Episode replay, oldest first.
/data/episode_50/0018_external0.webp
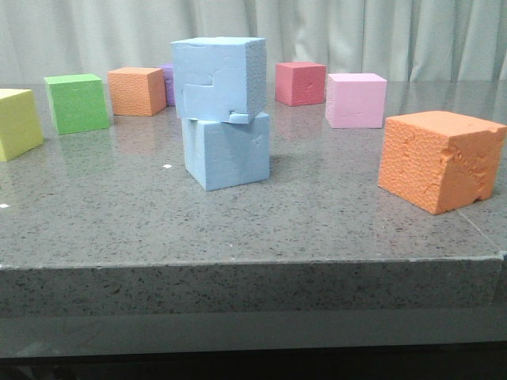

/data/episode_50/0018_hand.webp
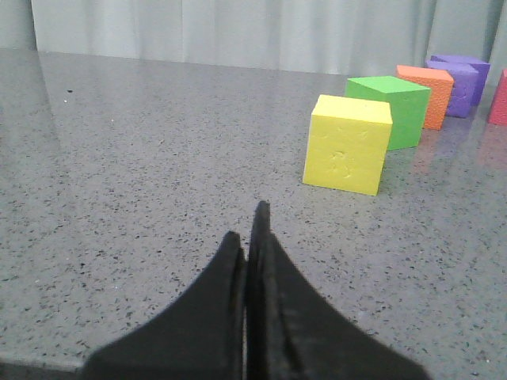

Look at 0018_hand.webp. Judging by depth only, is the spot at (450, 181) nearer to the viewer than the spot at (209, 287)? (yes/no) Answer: no
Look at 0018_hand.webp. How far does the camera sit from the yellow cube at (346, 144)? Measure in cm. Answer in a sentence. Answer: In camera coordinates, the yellow cube at (346, 144) has a depth of 29.9 cm.
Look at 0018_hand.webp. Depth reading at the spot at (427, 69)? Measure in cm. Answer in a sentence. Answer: The estimated depth of the spot at (427, 69) from the camera is 48.2 cm.
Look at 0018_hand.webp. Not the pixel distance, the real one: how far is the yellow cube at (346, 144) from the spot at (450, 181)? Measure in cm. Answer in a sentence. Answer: In the real scene, the yellow cube at (346, 144) and the spot at (450, 181) are separated by 11.2 cm, point to point.
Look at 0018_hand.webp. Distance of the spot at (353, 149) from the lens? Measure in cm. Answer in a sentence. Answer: Looking through the camera, the spot at (353, 149) is about 30.0 cm away.
